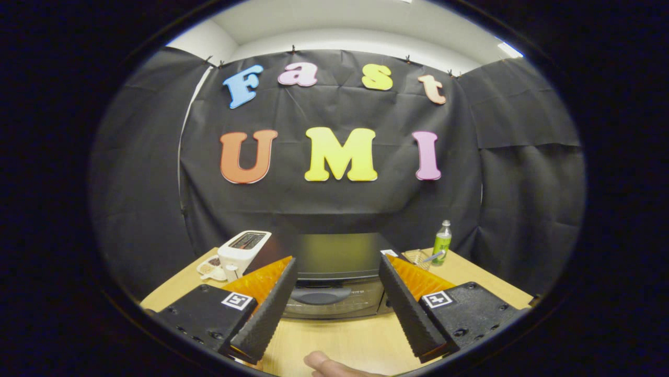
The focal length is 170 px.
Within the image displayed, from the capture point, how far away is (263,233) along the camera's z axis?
0.558 meters

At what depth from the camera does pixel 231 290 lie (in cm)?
7.2

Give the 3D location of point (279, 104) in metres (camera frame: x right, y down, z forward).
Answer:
(-0.331, -0.582, 0.794)

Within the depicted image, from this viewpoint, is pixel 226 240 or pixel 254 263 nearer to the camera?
pixel 254 263

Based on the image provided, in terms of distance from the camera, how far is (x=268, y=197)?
78.4cm

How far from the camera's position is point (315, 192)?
32.11 inches

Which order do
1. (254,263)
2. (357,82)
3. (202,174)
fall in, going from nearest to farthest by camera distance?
(254,263)
(202,174)
(357,82)

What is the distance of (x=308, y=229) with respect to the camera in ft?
2.637

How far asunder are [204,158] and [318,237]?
827 millimetres

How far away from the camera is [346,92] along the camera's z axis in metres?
0.836

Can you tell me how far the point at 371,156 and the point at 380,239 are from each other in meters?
0.537

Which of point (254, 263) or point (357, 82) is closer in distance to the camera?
point (254, 263)

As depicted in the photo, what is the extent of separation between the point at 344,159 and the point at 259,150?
440 millimetres

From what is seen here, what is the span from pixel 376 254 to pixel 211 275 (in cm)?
55.9

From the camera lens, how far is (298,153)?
0.811m

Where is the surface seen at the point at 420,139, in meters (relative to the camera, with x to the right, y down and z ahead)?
(0.459, -0.362, 0.833)

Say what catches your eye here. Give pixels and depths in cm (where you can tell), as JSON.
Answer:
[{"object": "white slot toaster", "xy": [244, 250], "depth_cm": 40.1}, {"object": "toaster oven", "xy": [339, 256], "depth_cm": 35.0}, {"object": "small white dish", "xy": [209, 267], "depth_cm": 44.6}, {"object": "curved handle", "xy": [320, 296]}, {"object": "glass", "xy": [418, 257]}, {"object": "green bottle", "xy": [442, 242], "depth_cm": 52.3}]

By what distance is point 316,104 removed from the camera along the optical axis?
82.4 cm
